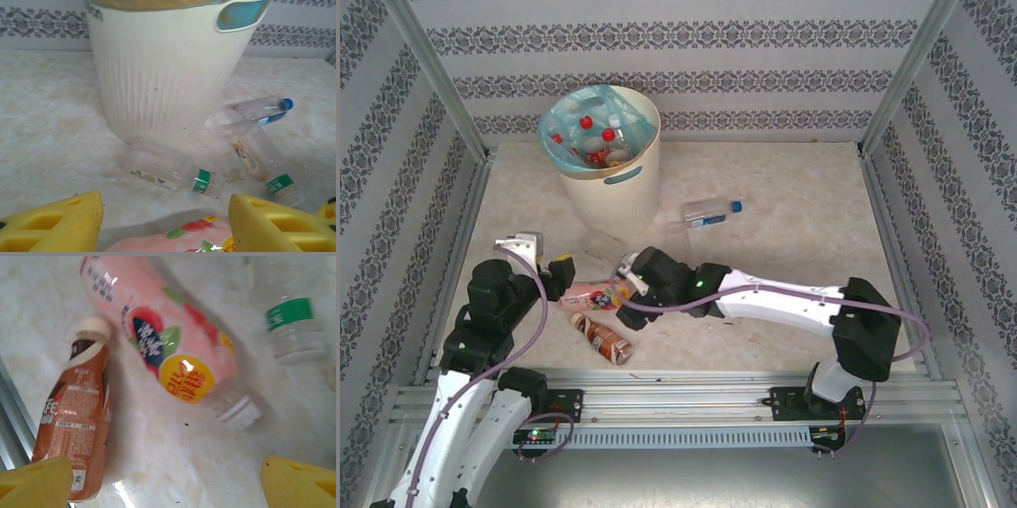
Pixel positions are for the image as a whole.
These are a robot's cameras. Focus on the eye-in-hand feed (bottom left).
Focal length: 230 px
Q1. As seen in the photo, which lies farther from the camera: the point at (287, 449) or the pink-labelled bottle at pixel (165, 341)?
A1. That would be the point at (287, 449).

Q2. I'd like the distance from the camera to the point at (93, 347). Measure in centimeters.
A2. Depth: 20.8 centimeters.

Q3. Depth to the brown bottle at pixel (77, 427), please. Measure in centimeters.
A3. 17.2 centimeters or so.

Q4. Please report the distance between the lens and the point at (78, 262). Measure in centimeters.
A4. About 27.3 centimeters.

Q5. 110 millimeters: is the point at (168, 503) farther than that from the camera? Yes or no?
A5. Yes.

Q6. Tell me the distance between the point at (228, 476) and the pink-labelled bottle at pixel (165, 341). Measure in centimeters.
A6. Looks like 13.5 centimeters.

